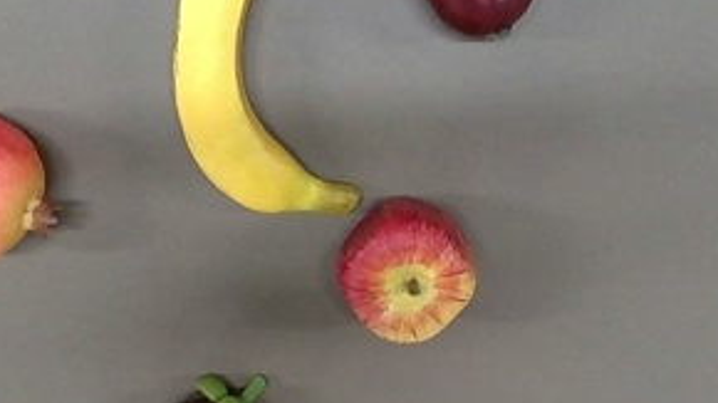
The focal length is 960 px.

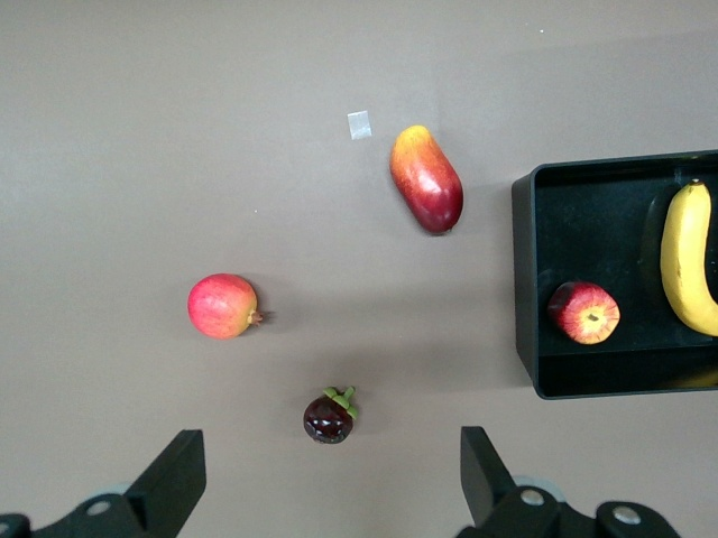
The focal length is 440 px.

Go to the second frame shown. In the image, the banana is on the right.
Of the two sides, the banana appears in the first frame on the left.
